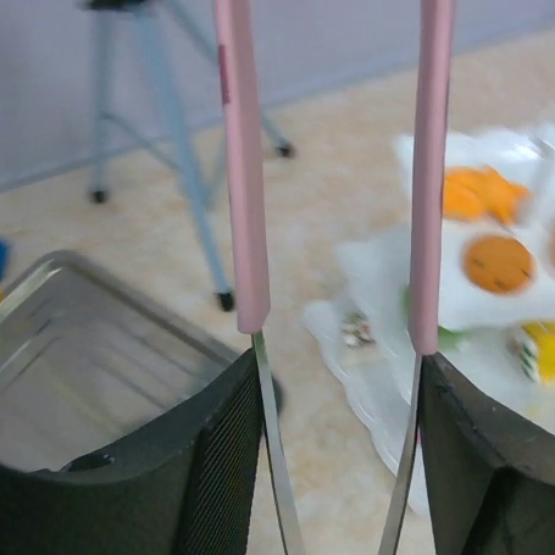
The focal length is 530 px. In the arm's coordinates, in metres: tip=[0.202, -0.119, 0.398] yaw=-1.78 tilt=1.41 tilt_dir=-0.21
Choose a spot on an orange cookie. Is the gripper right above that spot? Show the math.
Orange cookie: pixel (495, 262)
Going straight down, the gripper lands at: (340, 533)
Error right in the picture ≈ 0.093 m
Error up in the picture ≈ 0.120 m
Picture right, in the arm's axes = (cos(yaw), sin(yaw)) = (cos(-1.78), sin(-1.78)) = (-0.208, -0.978)
Picture up, in the arm's axes = (-sin(yaw), cos(yaw)) = (0.978, -0.208)
Move = error right × picture right + error up × picture up = 0.093 × (-0.208, -0.978) + 0.120 × (0.978, -0.208) = (0.098, -0.116) m
New position = tip + move = (0.202, -0.119) + (0.098, -0.116) = (0.300, -0.235) m
Distance to move = √(0.098² + (-0.116)²) = 0.152 m
Lined up (within 0.02 m)? 0.152 ≥ 0.02, so no
